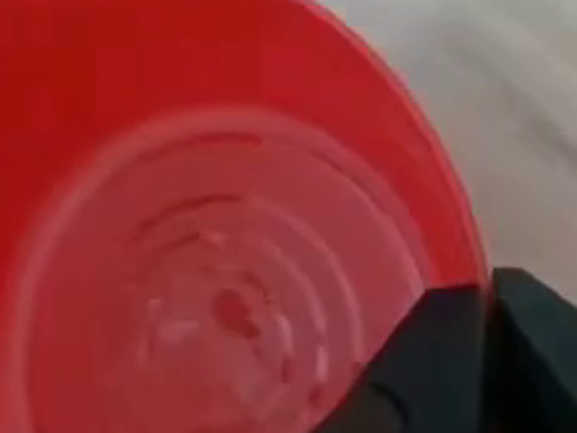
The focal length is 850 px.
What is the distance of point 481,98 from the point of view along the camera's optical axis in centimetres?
16.0

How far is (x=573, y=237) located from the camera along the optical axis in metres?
0.150

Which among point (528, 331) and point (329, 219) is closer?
point (528, 331)

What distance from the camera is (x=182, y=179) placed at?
14.6cm

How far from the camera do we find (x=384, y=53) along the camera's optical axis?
0.552 feet

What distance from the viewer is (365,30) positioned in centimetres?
17.0

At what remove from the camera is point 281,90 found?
135mm

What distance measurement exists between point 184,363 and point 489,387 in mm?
74

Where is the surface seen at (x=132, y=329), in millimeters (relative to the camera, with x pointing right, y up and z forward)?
(-26, -19, 149)

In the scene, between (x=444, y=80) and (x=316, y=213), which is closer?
(x=316, y=213)

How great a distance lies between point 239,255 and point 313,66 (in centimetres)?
3.5

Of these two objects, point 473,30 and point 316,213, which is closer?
point 316,213

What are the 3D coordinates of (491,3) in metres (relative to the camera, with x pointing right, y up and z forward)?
(0.040, 0.042, 0.162)

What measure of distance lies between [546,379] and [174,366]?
8.3 cm

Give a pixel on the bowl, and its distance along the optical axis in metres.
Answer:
(205, 300), 0.145 metres

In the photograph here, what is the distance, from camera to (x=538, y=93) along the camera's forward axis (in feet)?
0.513

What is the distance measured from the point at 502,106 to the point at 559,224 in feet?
0.083

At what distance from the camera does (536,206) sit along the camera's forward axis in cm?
15.3
